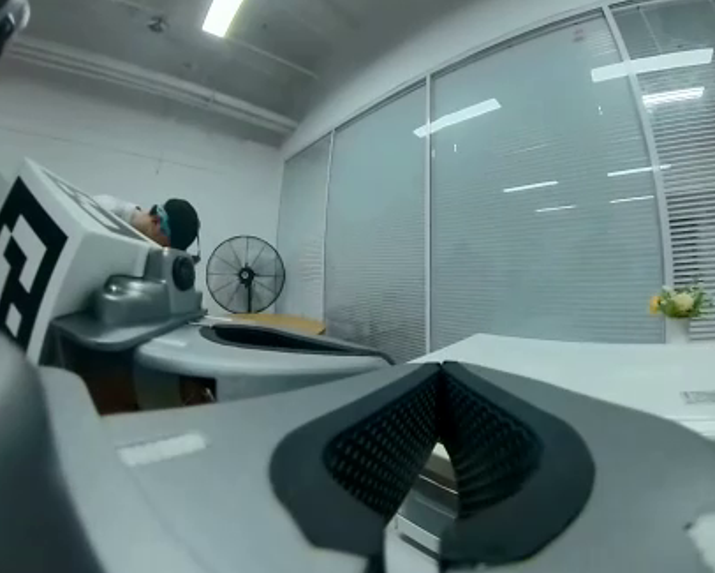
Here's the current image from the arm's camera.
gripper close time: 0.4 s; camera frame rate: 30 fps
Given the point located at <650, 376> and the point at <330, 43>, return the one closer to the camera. The point located at <650, 376>
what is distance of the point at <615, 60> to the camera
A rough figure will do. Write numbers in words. Forty-nine centimetres
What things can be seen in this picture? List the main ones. gripper, person, fan, flowers, glass panels, white table, ceiling lights
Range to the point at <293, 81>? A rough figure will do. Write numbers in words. Two hundred eighty-one centimetres
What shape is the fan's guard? round
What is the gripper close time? 0.4 s
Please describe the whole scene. A grey gripper with black, textured fingers fills the foreground of an indoor room. Behind it are a standing fan, a person in a dark cap and a large black-and-white patterned marker on the left. Tall glass panels with blinds run along the right, with flowers standing near them.
